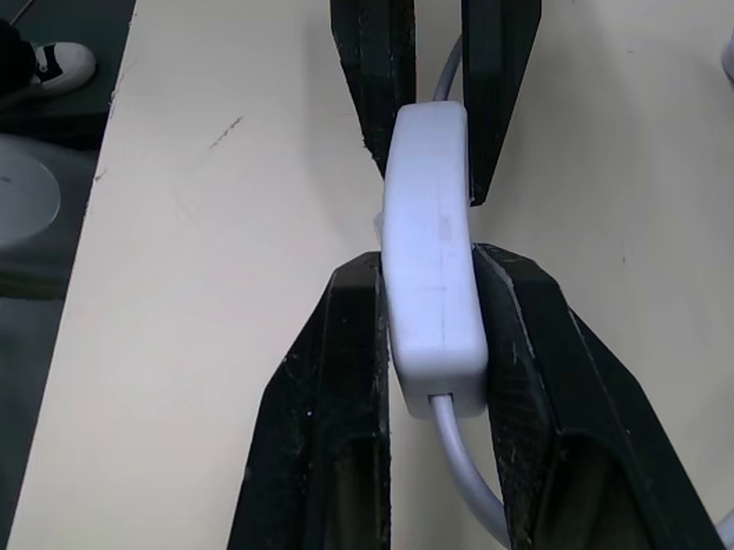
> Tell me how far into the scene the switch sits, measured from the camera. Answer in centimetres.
8.3 centimetres
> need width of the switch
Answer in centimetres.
1.3 centimetres
